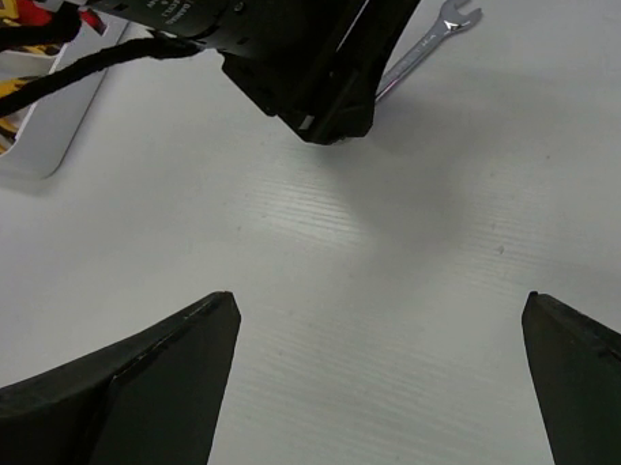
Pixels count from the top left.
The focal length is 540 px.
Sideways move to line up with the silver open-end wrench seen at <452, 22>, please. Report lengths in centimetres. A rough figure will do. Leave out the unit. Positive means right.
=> +5
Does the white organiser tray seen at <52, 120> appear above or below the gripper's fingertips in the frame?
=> above
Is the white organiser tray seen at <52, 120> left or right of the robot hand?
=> left
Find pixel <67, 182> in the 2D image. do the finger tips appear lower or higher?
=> lower
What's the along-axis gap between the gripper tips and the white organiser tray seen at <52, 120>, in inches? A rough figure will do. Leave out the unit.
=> 10
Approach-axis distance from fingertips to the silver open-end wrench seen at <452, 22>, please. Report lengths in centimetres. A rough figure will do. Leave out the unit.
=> 28
